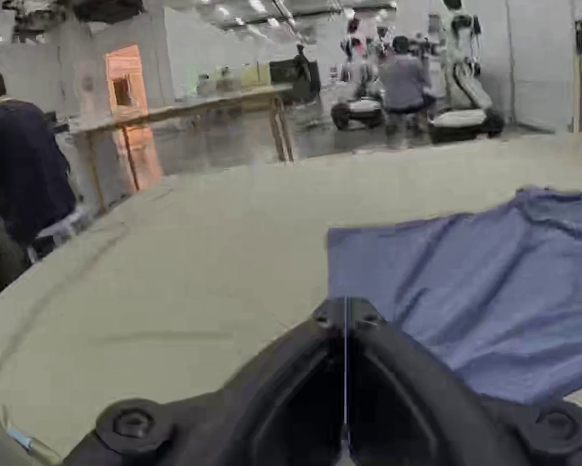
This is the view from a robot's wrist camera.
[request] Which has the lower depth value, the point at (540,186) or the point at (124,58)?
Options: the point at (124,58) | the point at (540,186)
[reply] the point at (540,186)
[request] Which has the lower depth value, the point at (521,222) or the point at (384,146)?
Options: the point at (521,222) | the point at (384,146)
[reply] the point at (521,222)
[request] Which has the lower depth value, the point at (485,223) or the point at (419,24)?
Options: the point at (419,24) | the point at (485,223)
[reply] the point at (485,223)
